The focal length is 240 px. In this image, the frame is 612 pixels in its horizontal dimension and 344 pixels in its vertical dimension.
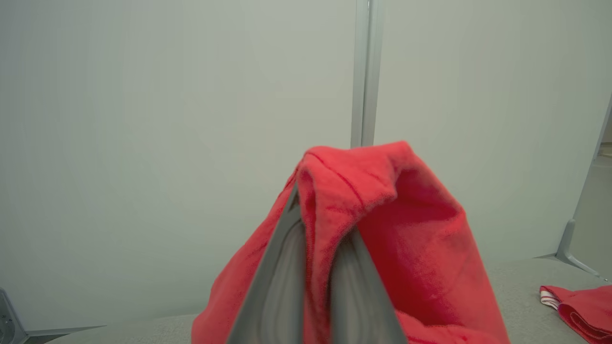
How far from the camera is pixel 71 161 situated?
48.8 centimetres

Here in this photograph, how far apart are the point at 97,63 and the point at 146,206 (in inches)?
12.70

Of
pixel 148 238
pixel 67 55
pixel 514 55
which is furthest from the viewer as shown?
pixel 514 55

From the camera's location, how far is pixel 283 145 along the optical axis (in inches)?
22.50

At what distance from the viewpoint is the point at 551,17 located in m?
0.622

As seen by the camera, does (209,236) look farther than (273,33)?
Yes

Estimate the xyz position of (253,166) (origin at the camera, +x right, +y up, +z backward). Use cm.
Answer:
(-12.9, -0.7, -57.1)

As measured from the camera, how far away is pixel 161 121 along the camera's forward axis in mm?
503

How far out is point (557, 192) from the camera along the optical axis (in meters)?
0.827

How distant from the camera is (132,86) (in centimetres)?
47.4

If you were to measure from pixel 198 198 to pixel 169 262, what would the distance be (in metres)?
0.200

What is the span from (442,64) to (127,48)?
733mm

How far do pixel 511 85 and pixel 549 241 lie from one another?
2.350 ft

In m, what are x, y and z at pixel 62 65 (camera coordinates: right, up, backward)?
(-0.488, 0.197, -0.437)

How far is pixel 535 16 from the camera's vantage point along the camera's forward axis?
0.611 meters

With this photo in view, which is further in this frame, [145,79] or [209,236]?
[209,236]

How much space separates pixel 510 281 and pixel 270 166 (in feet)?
1.790

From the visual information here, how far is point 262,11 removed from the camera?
1.578ft

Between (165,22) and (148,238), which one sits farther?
(148,238)

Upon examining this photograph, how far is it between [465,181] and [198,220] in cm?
79.5

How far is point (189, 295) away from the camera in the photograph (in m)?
0.634

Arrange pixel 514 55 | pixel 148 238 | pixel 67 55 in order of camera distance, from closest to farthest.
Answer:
pixel 67 55 → pixel 148 238 → pixel 514 55

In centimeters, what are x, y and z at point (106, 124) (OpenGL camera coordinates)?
(-42.7, 8.4, -48.3)
